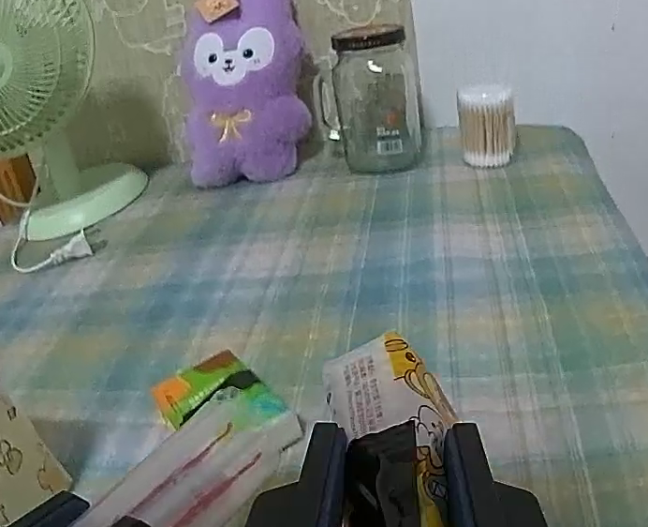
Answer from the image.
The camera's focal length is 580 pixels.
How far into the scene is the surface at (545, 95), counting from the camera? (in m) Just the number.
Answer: 0.610
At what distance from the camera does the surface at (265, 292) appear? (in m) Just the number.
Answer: 0.416
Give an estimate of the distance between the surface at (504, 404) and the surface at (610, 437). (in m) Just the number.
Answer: 0.058
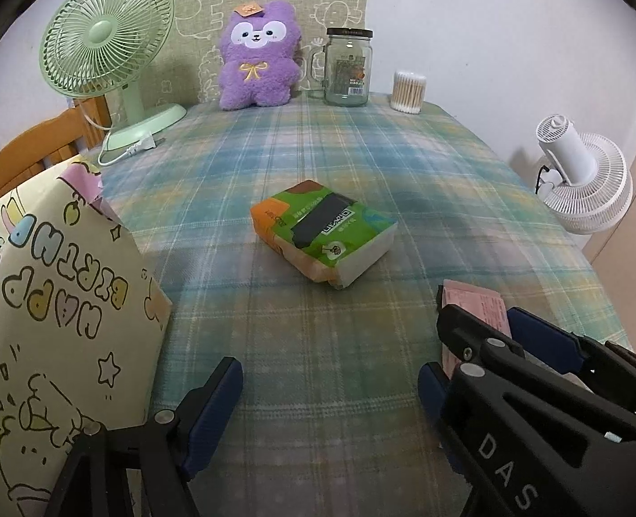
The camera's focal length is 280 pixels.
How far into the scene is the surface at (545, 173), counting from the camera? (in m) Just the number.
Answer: 0.441
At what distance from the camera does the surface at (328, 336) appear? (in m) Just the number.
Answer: 0.129
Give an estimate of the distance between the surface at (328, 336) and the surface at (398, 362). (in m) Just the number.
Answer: 0.036
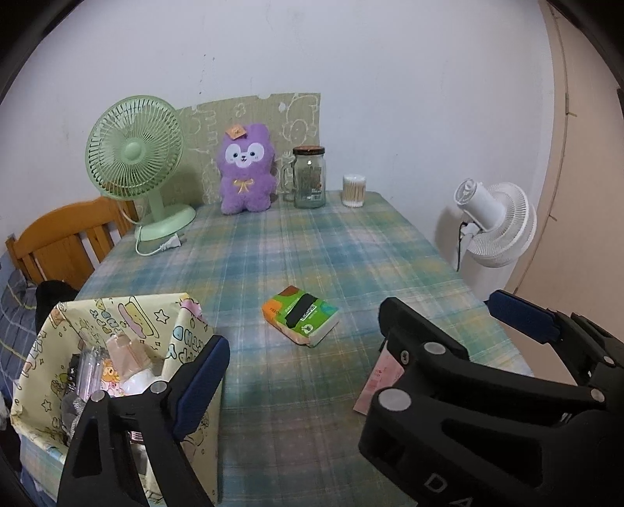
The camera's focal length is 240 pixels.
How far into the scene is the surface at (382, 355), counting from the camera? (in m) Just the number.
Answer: 0.224
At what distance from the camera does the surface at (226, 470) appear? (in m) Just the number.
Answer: 0.137
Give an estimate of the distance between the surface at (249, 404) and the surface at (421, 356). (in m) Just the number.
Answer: 0.186
